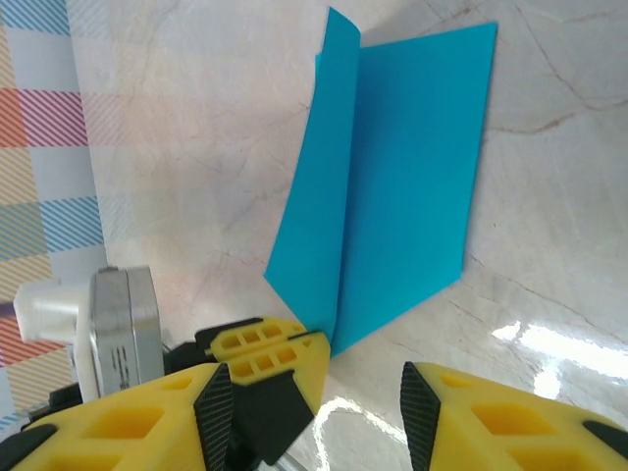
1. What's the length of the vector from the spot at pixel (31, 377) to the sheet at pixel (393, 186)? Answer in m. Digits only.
0.745
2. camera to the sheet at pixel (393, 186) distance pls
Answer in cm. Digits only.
18.1
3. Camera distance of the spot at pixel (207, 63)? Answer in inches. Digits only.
11.4
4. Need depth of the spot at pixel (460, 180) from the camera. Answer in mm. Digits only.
156
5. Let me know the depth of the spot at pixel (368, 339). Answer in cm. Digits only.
21.3
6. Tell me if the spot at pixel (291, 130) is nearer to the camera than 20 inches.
Yes
